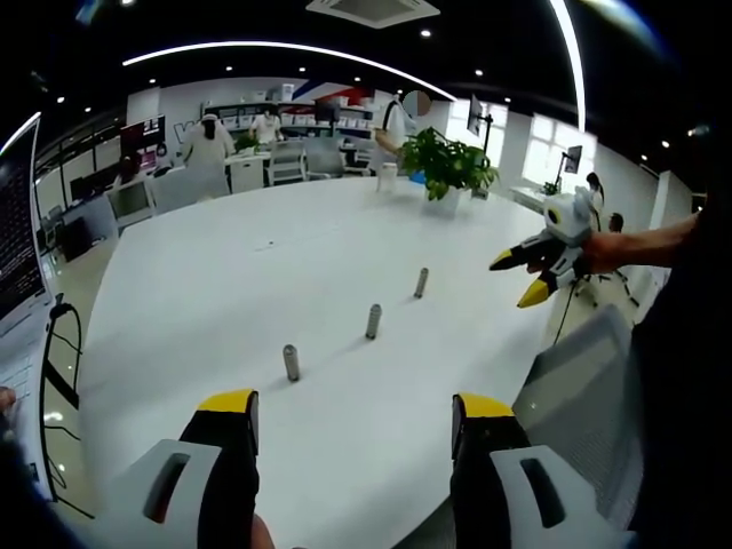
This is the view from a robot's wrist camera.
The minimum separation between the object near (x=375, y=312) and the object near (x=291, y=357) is 11cm.
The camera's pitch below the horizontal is 32°.
